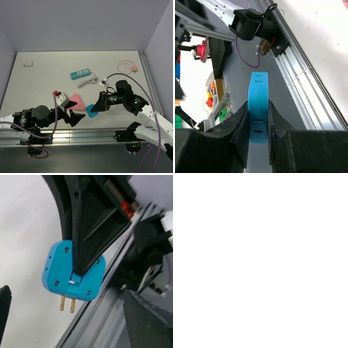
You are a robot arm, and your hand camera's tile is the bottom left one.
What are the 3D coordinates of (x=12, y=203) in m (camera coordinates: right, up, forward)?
(-0.196, 0.154, 0.554)

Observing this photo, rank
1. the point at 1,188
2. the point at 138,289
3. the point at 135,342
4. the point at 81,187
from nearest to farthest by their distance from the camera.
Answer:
the point at 135,342 → the point at 81,187 → the point at 138,289 → the point at 1,188

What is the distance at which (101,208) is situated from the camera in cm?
22.4

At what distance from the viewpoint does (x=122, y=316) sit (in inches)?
18.65

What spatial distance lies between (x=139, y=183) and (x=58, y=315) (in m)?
0.52

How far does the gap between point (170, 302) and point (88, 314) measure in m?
0.23

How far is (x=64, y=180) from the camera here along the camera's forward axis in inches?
8.68

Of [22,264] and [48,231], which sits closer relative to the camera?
[22,264]

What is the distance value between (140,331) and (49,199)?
552 mm

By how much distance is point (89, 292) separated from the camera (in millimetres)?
234

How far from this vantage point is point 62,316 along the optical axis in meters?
0.43

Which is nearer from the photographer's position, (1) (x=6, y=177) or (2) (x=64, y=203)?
(2) (x=64, y=203)

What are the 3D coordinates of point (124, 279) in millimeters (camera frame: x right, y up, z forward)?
(92, -44, 520)

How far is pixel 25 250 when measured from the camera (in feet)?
1.61

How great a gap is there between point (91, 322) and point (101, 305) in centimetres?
4.9

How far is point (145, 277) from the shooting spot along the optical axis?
531 mm

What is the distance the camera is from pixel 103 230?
0.23 meters

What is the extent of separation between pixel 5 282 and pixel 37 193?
0.30 m

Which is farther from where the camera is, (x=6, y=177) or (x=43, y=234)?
(x=6, y=177)

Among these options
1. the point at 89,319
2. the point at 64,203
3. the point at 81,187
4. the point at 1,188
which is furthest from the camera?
the point at 1,188

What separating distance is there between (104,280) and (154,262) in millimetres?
121

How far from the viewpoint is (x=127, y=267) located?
1.744 feet

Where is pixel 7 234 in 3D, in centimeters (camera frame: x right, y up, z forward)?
(-18.9, 6.4, 49.8)
